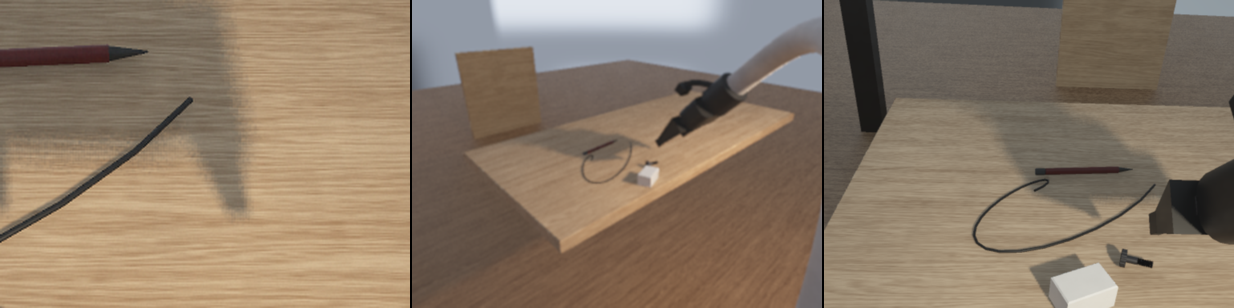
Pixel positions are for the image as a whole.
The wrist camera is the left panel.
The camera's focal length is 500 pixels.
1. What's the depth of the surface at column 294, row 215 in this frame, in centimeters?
23.8 cm
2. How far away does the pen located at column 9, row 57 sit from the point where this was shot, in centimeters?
27.0 cm
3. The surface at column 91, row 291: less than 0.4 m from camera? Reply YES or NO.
YES
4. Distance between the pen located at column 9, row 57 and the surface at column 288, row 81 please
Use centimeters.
15.5 cm
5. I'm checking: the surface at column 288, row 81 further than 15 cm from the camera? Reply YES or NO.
YES
